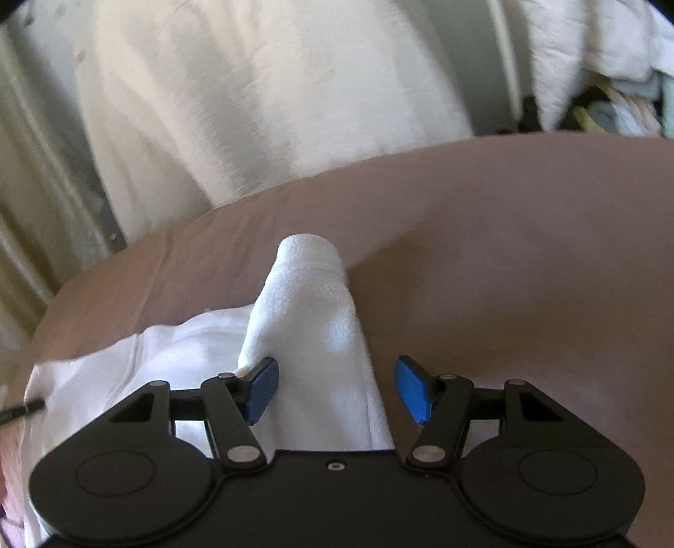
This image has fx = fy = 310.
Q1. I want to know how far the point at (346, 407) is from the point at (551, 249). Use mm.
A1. 135 mm

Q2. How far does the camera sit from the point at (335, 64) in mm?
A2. 353 mm

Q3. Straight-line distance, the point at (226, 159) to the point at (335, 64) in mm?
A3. 220 mm

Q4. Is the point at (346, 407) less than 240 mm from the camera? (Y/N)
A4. Y

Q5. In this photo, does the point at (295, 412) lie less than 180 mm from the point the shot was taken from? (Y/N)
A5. Y

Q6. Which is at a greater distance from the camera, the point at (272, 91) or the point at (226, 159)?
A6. the point at (226, 159)

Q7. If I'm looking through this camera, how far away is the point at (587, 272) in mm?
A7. 125 mm

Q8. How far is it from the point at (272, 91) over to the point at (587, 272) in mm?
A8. 445 mm

